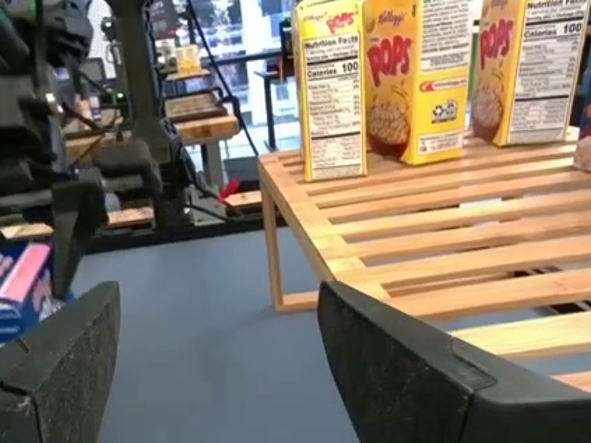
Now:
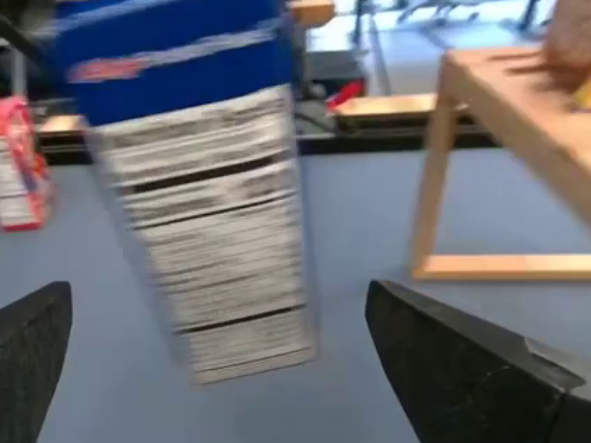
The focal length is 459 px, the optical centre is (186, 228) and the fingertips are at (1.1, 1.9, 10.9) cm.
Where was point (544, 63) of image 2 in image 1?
[300, 160]
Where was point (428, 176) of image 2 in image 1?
[269, 245]
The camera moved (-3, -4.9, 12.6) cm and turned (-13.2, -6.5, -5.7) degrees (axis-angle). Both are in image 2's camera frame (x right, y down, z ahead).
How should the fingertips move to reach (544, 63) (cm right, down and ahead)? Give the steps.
Same point in image 1: (300, 160)
Lens distortion: small
Corrected for the turn = (300, 160) rotated by (13.2, 6.5, 5.7) degrees = (379, 57)
Disparity in x = 379 - 544 = -165 px
Pixels from centre = 379 - 186 = 193 px
Depth = (focal length * move right - pixels from centre * move ahead) / disparity = (459 * (-3) - 193 * 12.6) / (-165) = (-1377 - 2431.8) / (-165) = -3808.8 / (-165) = 23.1 cm
Right of the camera ≈ 18.3 cm
Down from the camera ≈ -8.4 cm
From the fingertips = (right, down, depth) - fingertips = (18.3, -8.4, 23.1) - (1.1, 1.9, 10.9) = (17.2, -10.3, 12.2) cm
Is that point where the fingertips would close? no
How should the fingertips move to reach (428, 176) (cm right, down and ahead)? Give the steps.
Same point in image 1: (269, 245)
Lens distortion: small
Corrected for the turn = (269, 245) rotated by (13.2, 6.5, 5.7) degrees = (329, 148)
Disparity in x = 329 - 428 = -99 px
Pixels from centre = 329 - 186 = 143 px
Depth = (focal length * move right - pixels from centre * move ahead) / disparity = (459 * (-3) - 143 * 12.6) / (-99) = (-1377 - 1801.8) / (-99) = -3178.8 / (-99) = 32.1 cm
Right of the camera ≈ 17.1 cm
Down from the camera ≈ -3.7 cm
From the fingertips = (right, down, depth) - fingertips = (17.1, -3.7, 32.1) - (1.1, 1.9, 10.9) = (16.0, -5.6, 21.2) cm
Is that point where the fingertips would close? no
